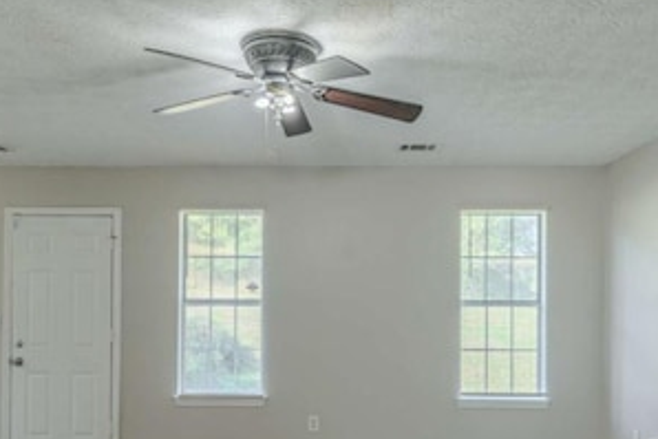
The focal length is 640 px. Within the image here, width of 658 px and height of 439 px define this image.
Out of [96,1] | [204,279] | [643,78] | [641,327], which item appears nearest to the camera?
[96,1]

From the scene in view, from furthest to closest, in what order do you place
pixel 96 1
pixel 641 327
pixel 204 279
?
pixel 204 279
pixel 641 327
pixel 96 1

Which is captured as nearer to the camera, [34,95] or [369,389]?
[34,95]

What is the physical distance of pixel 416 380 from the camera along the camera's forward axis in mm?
5116

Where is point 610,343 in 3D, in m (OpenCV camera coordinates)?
(2.23, 1.00, 5.02)

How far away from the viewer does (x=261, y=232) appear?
17.6ft

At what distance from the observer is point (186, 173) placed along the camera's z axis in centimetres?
541

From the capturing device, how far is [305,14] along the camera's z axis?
106 inches

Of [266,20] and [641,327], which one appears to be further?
[641,327]

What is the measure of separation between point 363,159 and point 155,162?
65.7 inches

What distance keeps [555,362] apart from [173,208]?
340cm

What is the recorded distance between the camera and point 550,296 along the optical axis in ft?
17.1

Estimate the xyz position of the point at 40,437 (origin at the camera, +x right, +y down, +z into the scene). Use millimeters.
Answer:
(-2390, 1816, 5081)

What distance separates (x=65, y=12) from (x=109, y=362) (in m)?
3.28

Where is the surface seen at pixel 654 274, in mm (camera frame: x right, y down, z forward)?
(2241, 397, 4417)

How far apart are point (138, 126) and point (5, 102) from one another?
0.79 m

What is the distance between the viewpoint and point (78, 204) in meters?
5.39

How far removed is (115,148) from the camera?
485cm

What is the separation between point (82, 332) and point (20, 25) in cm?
306

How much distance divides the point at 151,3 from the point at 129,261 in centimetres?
310

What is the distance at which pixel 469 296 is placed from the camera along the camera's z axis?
5.29m

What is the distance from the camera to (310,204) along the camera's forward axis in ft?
17.6
